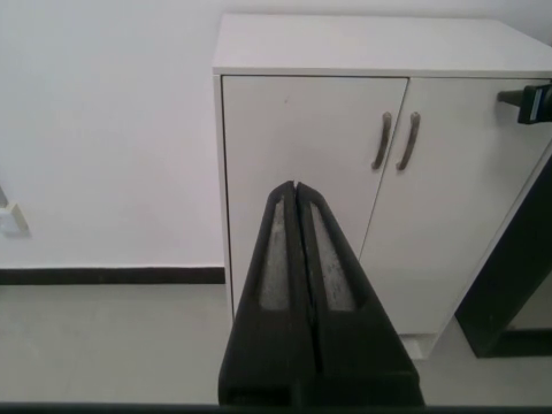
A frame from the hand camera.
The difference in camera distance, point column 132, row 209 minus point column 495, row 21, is 275 millimeters.
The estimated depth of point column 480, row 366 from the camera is 1140 millimeters.
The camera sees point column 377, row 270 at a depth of 845 millimeters.
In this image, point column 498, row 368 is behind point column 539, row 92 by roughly 611 millimeters.
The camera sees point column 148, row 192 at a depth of 1041 millimeters.
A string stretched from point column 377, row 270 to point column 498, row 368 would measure 634 millimeters.
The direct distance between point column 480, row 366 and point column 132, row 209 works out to 1138 millimeters.
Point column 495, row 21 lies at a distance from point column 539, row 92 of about 374 millimeters.
